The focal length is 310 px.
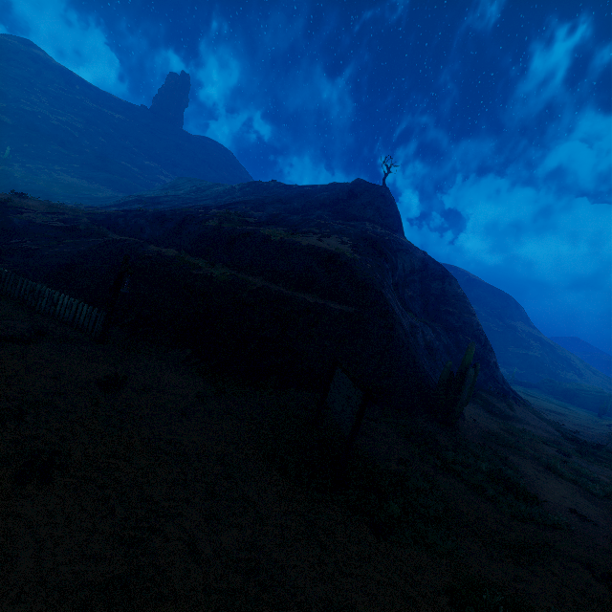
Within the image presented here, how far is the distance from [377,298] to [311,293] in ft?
11.6

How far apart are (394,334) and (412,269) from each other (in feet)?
53.0

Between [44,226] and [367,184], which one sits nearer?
[44,226]

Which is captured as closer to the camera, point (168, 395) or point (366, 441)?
point (168, 395)

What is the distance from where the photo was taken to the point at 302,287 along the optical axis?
52.8 ft

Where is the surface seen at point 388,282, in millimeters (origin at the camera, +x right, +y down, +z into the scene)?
(6086, -1724, 22516)

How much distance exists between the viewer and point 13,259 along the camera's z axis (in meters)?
16.1

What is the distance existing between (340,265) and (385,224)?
69.1 ft

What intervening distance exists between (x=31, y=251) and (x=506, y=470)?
25181 mm

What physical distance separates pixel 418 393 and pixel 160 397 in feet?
40.5

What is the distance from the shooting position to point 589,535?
325 inches

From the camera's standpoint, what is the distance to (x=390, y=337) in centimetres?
1521

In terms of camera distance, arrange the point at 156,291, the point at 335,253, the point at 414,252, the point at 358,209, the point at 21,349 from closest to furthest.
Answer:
the point at 21,349 < the point at 156,291 < the point at 335,253 < the point at 414,252 < the point at 358,209

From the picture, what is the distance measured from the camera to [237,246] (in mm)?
19109

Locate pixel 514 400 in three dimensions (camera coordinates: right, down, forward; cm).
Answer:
(1820, 821, 2666)

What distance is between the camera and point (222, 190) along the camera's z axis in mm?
53406

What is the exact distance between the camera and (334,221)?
32156 mm

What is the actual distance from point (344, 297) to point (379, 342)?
3104 mm

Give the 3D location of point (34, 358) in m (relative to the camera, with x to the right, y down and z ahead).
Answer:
(-6.80, 1.31, 7.68)

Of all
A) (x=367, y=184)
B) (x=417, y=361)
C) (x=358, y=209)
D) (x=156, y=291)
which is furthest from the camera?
(x=367, y=184)

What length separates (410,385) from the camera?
15289mm

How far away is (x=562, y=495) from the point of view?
10445 millimetres

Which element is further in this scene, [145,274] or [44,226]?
[44,226]
